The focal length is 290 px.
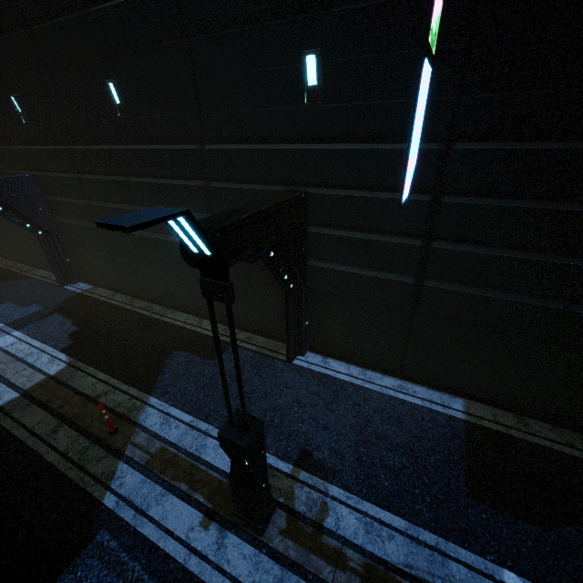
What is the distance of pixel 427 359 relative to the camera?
775cm

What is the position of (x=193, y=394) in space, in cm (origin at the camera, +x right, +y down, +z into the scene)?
(-265, 280, 789)

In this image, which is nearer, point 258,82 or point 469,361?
point 258,82

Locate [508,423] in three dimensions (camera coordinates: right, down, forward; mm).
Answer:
(5162, 3127, 6926)

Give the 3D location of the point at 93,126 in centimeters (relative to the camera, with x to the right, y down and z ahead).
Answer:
(-648, -541, 953)

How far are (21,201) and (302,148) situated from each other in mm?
12121

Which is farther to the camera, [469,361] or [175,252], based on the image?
[175,252]

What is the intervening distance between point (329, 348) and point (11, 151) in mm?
14981

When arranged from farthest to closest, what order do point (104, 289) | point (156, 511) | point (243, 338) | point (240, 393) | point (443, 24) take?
point (104, 289) → point (243, 338) → point (156, 511) → point (443, 24) → point (240, 393)

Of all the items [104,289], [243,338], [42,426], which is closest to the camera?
[42,426]

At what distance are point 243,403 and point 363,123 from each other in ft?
19.1

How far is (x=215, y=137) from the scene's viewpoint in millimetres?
7711

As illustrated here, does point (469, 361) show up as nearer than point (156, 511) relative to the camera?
No

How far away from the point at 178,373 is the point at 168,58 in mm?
8393

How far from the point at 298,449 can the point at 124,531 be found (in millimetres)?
3461

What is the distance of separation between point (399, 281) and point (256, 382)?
4.72 metres

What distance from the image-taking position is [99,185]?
10359mm

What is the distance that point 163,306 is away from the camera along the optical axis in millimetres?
12008

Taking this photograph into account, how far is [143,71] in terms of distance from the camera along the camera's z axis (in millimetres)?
7820

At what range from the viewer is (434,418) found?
7.08 meters

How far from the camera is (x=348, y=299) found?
8.04 m

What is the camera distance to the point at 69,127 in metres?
10.1

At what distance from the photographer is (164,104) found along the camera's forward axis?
26.2ft
